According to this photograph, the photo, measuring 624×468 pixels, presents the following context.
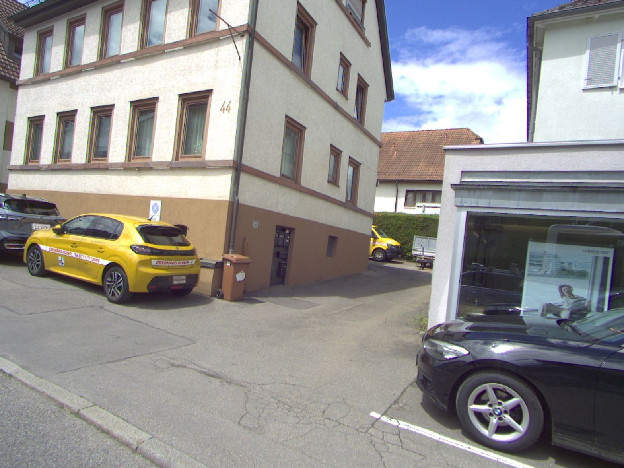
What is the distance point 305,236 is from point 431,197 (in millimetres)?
19372

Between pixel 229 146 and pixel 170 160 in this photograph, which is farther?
pixel 170 160

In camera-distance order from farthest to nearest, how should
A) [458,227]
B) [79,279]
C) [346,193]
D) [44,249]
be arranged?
1. [346,193]
2. [44,249]
3. [79,279]
4. [458,227]

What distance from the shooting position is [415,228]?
23371 millimetres

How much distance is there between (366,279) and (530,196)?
9.10 meters

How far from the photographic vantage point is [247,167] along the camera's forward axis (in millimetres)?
8793

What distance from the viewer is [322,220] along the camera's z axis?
1241 cm

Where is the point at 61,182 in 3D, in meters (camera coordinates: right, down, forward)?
(-7.67, -1.53, 11.59)

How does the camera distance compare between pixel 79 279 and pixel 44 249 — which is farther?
pixel 44 249

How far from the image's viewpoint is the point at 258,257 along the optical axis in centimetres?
953

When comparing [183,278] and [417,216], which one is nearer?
[183,278]

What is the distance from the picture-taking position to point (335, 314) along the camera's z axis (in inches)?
316

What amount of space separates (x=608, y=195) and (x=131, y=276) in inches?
264

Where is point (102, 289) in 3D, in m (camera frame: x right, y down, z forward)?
(-4.04, 1.03, 7.29)

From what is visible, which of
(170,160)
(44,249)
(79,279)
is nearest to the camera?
(79,279)

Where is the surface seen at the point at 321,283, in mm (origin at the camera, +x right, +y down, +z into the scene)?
(289, 1482, 12159)

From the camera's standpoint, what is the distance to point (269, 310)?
7.75 metres

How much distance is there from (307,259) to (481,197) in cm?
677

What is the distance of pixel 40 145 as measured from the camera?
12537 mm

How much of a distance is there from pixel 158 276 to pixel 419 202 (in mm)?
24846

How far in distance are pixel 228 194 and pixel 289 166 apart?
3052 millimetres

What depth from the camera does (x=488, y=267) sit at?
1123 centimetres

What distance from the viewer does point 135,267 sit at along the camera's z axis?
632cm
